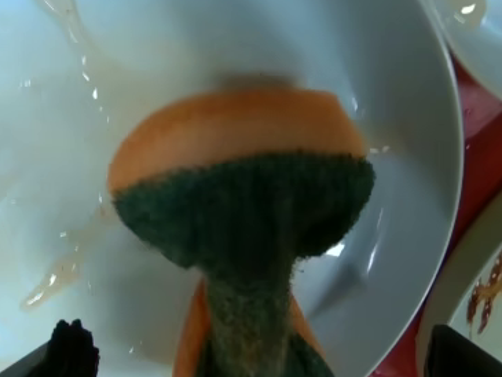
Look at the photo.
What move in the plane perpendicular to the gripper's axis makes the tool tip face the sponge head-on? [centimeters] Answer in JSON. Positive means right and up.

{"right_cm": -0.3, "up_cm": 3.9}

